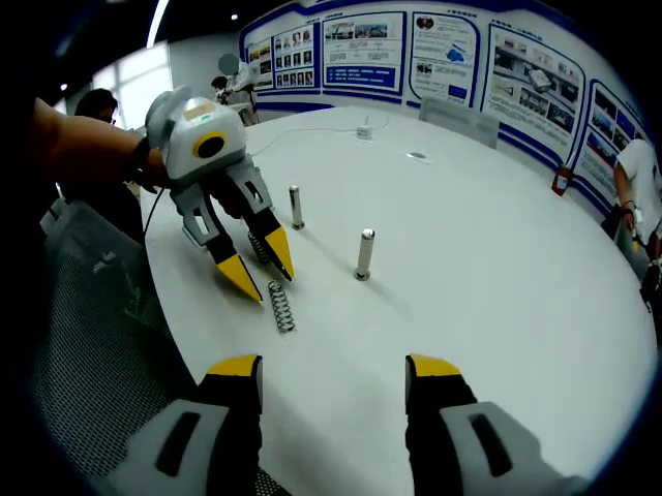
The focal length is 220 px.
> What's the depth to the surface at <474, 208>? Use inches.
12.8 in
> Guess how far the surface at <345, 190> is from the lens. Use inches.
13.5 in
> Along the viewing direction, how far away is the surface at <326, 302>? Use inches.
8.0 in
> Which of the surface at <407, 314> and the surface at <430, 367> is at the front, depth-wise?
the surface at <430, 367>
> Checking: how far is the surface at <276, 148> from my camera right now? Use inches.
19.8 in
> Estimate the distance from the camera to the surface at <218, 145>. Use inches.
5.3 in
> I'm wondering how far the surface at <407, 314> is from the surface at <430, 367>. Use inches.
4.4 in
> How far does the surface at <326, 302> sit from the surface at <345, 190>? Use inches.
8.1 in
